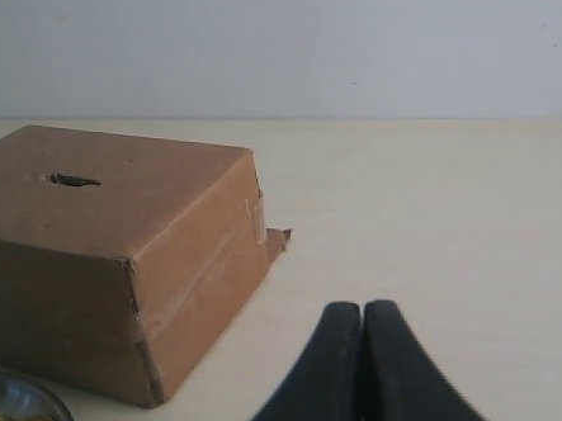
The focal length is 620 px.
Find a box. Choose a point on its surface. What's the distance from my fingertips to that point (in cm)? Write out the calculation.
Where the fingertips would meet: pixel (362, 350), depth ≈ 12.0 cm
Box: pixel (104, 250), depth ≈ 33.0 cm
Ahead = object depth - fingertip depth = 33.0 - 12.0 = 21.0 cm
Right of the fingertips ≈ -13.3 cm
Down from the fingertips ≈ 0.6 cm
Distance = sqrt(ahead^2 + right^2 + down^2) = sqrt(21.0^2 + (-13.3)^2 + 0.6^2) = 24.9 cm
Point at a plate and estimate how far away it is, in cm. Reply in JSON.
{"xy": [58, 416], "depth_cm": 35.8}
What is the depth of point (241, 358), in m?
0.41
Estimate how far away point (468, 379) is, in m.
0.38
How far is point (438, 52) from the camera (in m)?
0.69
